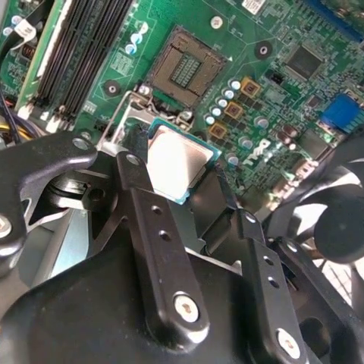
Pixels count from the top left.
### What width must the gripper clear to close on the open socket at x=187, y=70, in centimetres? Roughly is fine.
4 centimeters

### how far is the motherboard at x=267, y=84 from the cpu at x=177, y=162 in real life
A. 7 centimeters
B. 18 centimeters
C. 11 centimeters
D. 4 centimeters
C.

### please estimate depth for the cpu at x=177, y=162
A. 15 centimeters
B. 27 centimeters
A.

